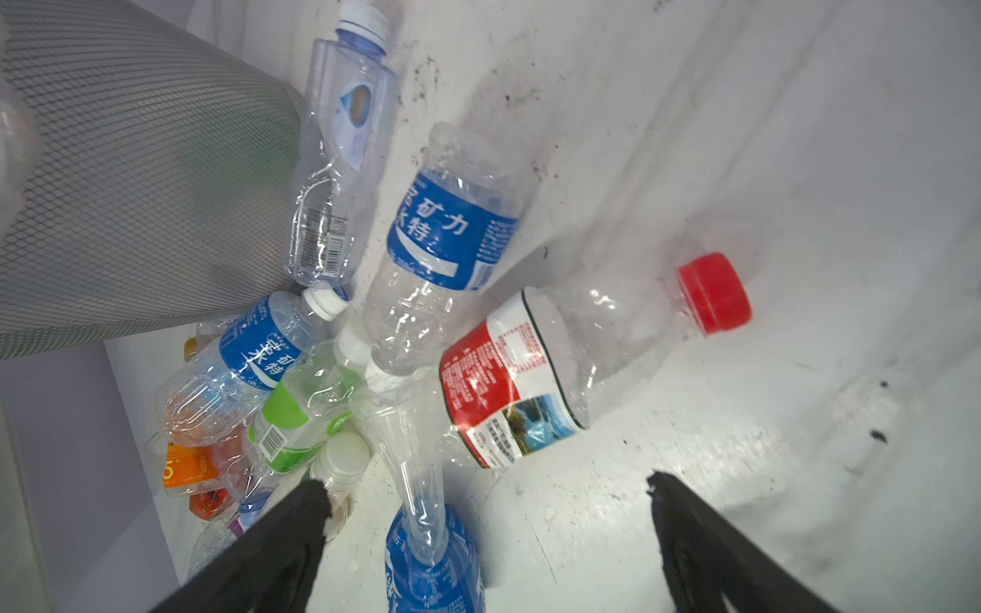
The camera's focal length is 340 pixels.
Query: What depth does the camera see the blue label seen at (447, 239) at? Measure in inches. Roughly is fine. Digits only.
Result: 7
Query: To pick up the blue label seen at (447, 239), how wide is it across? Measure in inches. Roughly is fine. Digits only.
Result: 2
